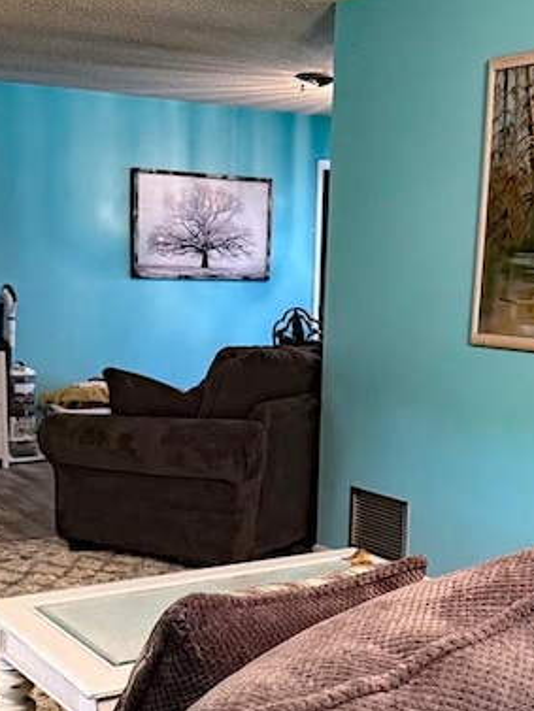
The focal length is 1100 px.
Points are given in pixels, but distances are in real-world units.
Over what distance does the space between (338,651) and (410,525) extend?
3157 mm

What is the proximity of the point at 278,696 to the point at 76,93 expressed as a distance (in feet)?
21.1

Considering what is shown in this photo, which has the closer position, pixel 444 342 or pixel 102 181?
pixel 444 342

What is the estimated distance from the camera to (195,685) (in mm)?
1175

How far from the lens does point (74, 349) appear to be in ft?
23.4

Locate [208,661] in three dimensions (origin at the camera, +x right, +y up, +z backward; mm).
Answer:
(-64, -334, -1175)

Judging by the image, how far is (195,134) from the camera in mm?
7432

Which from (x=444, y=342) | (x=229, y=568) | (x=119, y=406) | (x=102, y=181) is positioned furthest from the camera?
(x=102, y=181)

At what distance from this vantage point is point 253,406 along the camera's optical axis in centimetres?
460

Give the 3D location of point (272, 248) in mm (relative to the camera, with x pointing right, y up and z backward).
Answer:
(38, 723, -7758)

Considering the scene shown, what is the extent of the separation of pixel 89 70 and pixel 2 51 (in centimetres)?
61

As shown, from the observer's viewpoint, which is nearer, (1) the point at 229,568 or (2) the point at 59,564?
(1) the point at 229,568

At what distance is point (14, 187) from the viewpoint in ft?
22.5

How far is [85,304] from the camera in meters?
7.13

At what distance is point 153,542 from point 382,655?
3644 mm

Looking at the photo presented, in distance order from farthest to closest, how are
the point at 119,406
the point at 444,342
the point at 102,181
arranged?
1. the point at 102,181
2. the point at 119,406
3. the point at 444,342

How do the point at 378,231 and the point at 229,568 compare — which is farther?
the point at 378,231

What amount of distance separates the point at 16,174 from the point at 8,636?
16.0 feet

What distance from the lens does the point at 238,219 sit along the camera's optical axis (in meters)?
7.58

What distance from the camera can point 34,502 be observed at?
5.58m

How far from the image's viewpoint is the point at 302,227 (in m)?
7.90

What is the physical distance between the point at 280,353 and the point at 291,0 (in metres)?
1.37

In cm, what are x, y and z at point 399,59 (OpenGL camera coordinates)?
(48, 107, -421)
